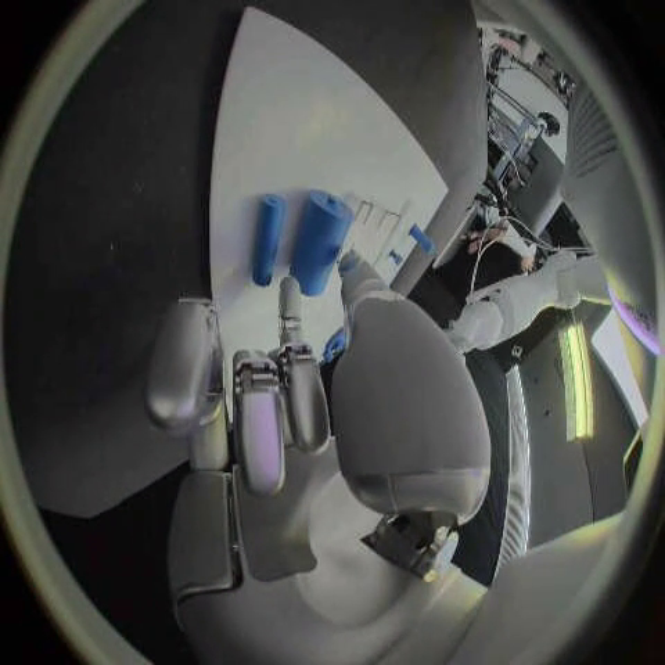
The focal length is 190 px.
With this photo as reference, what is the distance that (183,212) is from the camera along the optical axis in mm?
71

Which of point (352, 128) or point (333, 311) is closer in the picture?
point (352, 128)

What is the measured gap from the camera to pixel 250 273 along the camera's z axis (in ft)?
0.418

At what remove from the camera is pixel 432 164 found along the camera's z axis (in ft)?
0.616

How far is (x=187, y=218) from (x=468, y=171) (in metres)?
0.516

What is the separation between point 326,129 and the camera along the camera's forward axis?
89mm

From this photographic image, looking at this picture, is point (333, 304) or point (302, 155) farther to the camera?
point (333, 304)

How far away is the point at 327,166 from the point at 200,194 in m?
0.083

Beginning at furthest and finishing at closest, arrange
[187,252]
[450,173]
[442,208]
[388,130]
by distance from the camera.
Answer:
[442,208], [450,173], [388,130], [187,252]

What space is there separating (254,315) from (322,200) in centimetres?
9.8

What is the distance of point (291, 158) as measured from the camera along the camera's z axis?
0.090 metres

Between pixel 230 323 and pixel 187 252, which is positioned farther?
pixel 230 323

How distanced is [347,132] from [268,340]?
0.176m

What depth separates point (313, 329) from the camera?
271 millimetres

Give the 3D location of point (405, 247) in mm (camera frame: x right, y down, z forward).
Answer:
(142, -124, 315)

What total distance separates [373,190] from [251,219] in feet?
0.386

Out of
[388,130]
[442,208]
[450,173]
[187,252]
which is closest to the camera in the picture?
[187,252]

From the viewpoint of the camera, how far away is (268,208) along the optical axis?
9.0 centimetres

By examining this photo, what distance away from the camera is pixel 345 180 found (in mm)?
128

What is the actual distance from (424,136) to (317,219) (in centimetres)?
16.0

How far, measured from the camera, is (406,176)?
0.565 feet

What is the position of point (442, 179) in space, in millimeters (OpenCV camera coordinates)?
(189, -202, 236)

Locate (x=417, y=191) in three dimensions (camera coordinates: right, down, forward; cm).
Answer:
(12.0, -15.1, 20.8)
